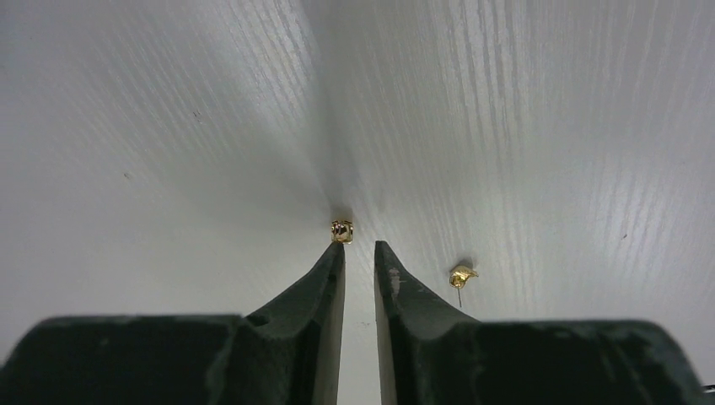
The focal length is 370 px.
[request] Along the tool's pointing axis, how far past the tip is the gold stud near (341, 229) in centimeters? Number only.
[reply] 1.1
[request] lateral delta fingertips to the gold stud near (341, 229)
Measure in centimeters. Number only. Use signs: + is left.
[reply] 0.8
